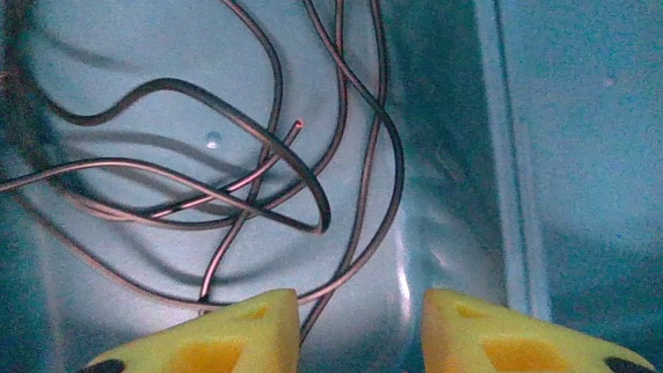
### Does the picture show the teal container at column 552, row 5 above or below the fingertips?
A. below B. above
B

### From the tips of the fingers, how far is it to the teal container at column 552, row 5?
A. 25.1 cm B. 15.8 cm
B

